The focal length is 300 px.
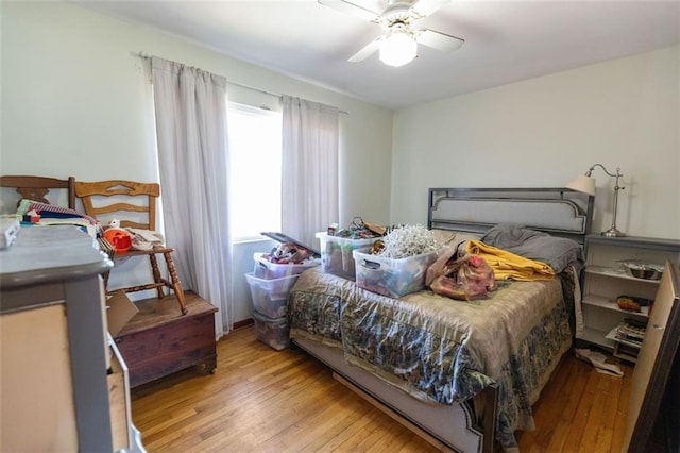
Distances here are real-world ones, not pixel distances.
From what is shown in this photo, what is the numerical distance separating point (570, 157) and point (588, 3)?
53.6 inches

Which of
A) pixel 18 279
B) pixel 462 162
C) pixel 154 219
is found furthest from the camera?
pixel 462 162

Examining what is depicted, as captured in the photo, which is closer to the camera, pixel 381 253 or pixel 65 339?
pixel 65 339

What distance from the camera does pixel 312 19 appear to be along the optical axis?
1994mm

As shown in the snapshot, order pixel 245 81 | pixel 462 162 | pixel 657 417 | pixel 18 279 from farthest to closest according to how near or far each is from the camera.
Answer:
pixel 462 162, pixel 245 81, pixel 657 417, pixel 18 279

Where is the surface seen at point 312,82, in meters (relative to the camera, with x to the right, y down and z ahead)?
(-0.28, -1.51, 3.14)

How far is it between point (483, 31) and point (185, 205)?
254 cm

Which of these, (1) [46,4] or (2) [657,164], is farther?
(2) [657,164]

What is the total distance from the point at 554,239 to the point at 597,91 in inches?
53.7

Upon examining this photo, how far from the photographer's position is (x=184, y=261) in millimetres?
2393

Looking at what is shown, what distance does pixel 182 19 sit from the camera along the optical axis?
205 cm

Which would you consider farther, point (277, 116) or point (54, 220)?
point (277, 116)

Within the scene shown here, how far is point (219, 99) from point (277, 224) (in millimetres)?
1238

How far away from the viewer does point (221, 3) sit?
1.85 meters

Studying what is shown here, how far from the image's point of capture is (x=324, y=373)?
85.4 inches

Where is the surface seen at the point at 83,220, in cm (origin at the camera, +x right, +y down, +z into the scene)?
(-144, -3, 168)

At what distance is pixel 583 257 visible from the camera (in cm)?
249

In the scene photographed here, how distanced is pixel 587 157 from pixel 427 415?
262 cm

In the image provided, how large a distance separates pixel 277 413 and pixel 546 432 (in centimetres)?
151

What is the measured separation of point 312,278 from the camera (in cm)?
228

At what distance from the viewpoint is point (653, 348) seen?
1.41 m

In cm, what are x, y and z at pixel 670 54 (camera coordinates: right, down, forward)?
(251, -130, 227)

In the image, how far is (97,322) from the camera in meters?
0.52
